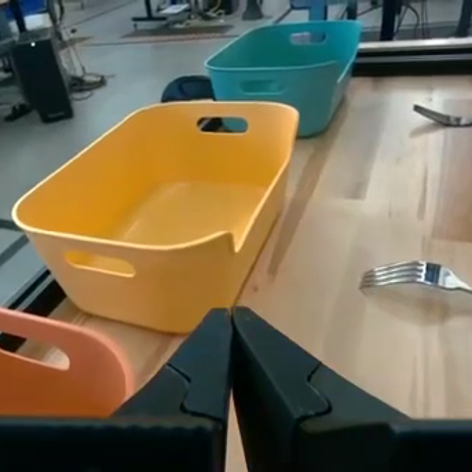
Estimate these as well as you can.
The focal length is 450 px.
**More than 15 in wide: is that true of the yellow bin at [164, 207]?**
no

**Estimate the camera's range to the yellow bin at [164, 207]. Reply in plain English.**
The estimated depth of the yellow bin at [164, 207] from the camera is 0.397 m.

